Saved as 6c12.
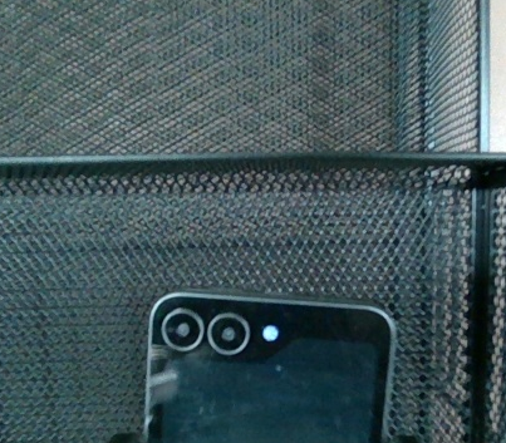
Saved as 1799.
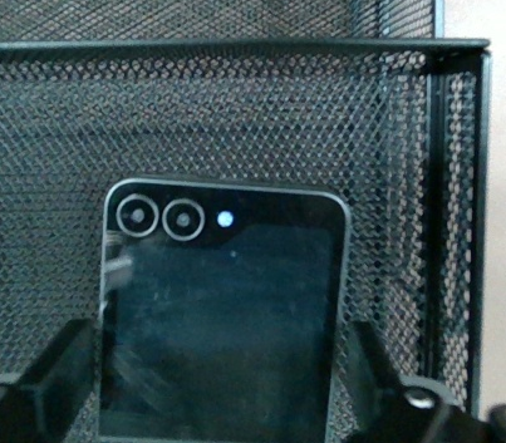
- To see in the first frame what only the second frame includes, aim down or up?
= down
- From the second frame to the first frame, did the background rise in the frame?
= no
